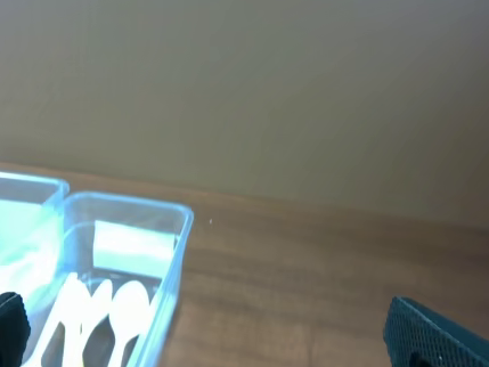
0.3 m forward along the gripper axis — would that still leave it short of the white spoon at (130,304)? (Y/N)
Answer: N.
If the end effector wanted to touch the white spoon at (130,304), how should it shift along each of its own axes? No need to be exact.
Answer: 0.08 m to the left / 0.19 m down / 0.20 m forward.
